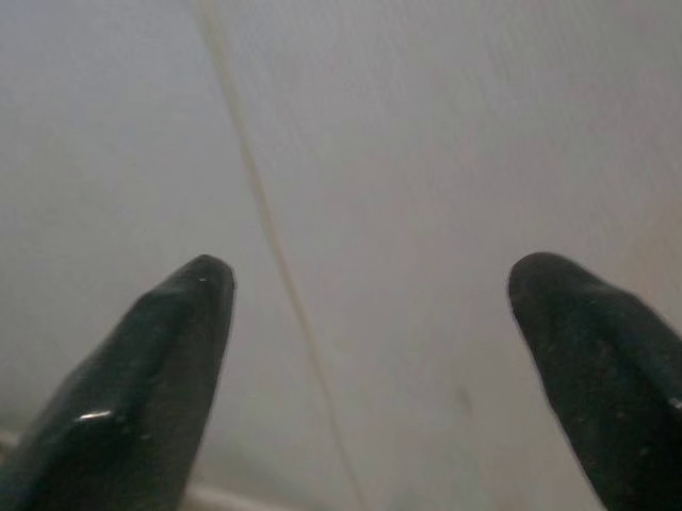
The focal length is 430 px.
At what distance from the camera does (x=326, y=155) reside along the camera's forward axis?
0.265 m

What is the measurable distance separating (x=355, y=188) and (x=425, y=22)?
0.102 meters

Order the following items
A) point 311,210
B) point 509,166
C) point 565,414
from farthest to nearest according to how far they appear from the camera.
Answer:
point 311,210, point 509,166, point 565,414

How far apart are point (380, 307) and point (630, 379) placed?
26.5cm

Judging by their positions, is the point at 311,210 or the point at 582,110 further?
the point at 311,210

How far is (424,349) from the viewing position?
334 millimetres

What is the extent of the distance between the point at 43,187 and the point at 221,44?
9.38 inches

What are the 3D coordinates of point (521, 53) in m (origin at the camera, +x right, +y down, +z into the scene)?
(0.083, -0.091, 0.199)

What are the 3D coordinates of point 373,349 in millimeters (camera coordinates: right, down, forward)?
(27, 82, 357)

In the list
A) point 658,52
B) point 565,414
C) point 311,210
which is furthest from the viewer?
point 311,210

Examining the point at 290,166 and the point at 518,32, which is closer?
the point at 518,32

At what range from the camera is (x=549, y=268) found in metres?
0.089

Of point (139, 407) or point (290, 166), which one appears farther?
point (290, 166)

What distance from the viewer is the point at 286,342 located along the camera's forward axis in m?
0.390

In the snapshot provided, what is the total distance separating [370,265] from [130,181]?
0.642 feet

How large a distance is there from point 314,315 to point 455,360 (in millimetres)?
116

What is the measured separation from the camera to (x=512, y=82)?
0.207 meters

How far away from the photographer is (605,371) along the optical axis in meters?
0.066

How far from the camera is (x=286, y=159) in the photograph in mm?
276

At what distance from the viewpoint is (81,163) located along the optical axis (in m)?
0.338

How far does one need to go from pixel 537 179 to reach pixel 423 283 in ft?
0.336

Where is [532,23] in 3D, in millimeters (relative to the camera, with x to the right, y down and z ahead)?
(85, -101, 191)

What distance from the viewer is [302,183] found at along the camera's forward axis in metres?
0.283
